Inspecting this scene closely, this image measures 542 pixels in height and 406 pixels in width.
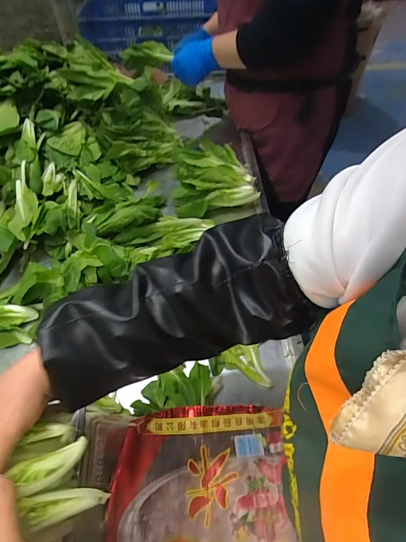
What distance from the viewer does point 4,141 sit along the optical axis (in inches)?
28.05

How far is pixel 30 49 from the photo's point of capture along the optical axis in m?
0.887

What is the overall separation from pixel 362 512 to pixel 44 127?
833 mm

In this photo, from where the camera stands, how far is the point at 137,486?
0.414m

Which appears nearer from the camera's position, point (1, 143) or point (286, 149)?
point (1, 143)

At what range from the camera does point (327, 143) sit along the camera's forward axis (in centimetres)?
103.2

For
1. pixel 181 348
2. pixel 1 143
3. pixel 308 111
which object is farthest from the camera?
pixel 308 111

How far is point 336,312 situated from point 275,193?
2.609 feet

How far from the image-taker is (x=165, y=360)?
0.340 meters

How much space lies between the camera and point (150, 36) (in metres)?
1.375

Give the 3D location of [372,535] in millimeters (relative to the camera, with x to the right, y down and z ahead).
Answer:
(95, 148, 189)

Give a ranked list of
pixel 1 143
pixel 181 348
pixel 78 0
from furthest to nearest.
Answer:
pixel 78 0 → pixel 1 143 → pixel 181 348

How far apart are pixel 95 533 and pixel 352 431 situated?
0.339 m

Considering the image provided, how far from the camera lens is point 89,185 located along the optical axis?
76.0 centimetres

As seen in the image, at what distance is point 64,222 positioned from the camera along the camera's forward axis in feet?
2.235

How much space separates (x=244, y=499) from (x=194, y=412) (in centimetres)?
12.1

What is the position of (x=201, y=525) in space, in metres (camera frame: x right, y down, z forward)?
(-0.002, 0.311, 0.413)

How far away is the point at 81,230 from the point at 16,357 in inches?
10.18

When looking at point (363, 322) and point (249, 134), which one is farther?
point (249, 134)

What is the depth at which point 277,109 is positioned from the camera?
2.782 ft

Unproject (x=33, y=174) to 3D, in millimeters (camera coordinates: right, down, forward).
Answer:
(-354, -201, 708)

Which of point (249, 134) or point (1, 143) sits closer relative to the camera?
point (1, 143)

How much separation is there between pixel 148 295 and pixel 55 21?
275.4cm
